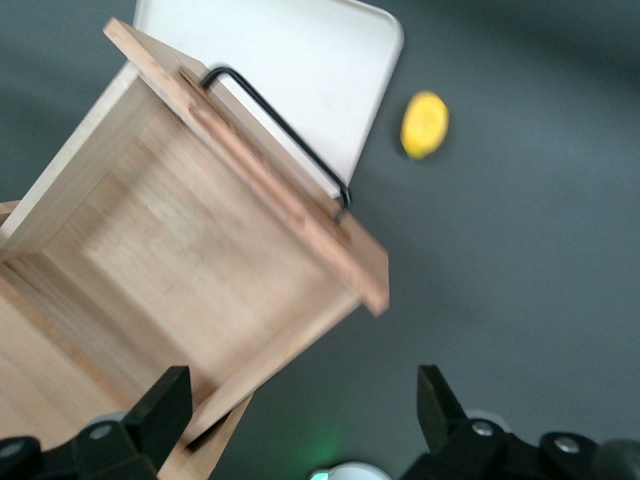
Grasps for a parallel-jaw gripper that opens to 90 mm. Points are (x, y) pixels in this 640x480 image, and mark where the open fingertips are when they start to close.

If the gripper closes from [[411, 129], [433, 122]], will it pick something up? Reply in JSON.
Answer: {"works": false, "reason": "too_narrow"}

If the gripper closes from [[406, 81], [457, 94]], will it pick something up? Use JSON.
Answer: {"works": false, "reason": "slips"}

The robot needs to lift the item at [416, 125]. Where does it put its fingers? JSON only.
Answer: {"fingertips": [[397, 121], [448, 130]]}

